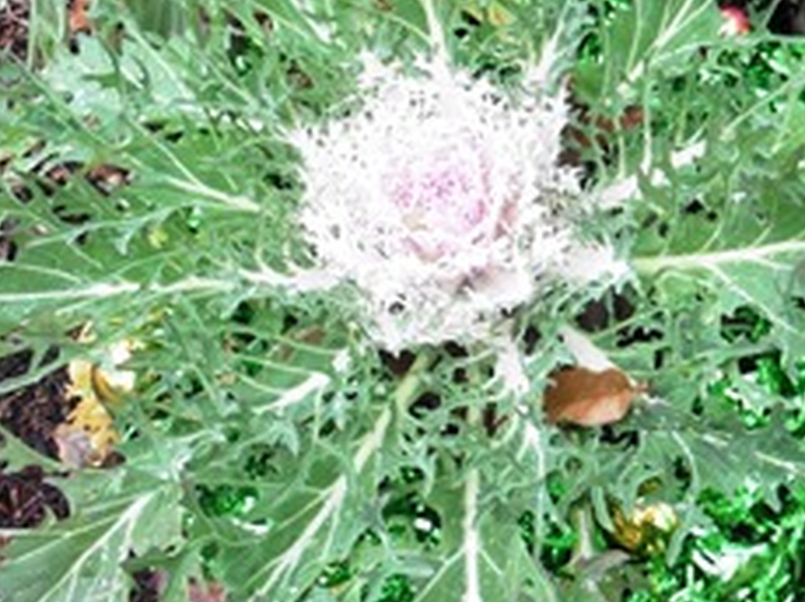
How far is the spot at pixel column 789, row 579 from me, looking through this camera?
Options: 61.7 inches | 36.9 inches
36.9 inches
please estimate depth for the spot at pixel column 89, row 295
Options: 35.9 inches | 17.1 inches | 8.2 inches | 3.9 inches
35.9 inches
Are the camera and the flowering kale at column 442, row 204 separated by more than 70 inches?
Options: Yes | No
No
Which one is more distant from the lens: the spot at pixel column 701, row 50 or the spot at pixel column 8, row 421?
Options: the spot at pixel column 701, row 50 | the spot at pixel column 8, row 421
the spot at pixel column 8, row 421
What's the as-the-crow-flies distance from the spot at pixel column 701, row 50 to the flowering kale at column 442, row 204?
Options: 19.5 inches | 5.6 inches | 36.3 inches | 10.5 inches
5.6 inches
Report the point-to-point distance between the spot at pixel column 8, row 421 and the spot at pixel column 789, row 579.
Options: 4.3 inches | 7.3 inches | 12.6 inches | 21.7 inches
21.7 inches
